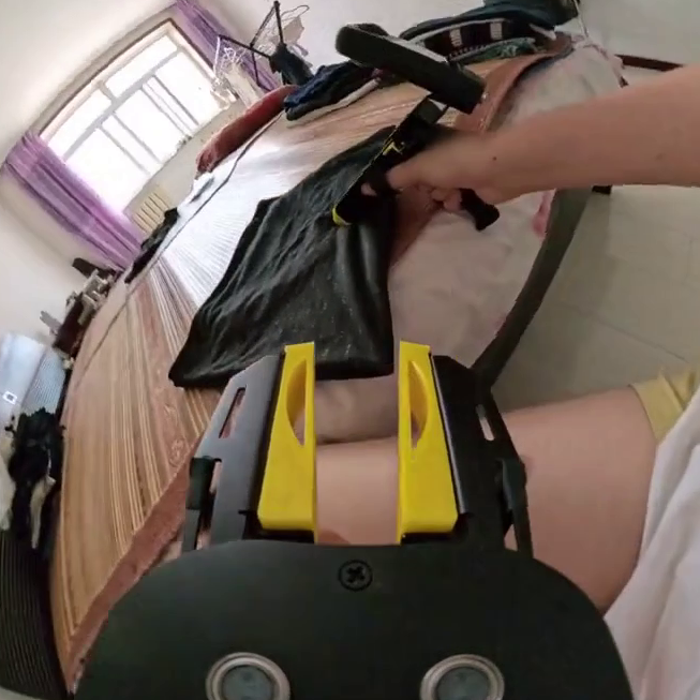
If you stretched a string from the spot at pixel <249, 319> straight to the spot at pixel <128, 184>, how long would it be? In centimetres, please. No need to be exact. 528 cm
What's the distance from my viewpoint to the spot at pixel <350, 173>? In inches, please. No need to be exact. 20 in
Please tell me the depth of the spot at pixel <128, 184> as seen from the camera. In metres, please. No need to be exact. 3.60 m
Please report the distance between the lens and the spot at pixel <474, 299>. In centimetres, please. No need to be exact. 34 cm
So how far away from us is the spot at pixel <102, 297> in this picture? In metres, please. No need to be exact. 2.33 m
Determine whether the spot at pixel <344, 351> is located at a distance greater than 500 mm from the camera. nope
